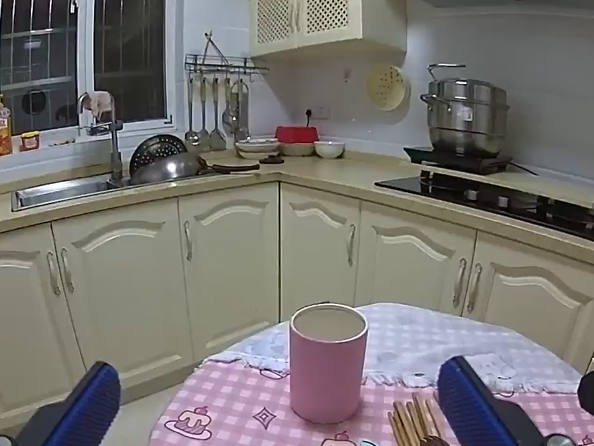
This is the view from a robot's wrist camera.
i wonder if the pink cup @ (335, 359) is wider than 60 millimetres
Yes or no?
Yes.
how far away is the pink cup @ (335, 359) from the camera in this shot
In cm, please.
About 36.6 centimetres.
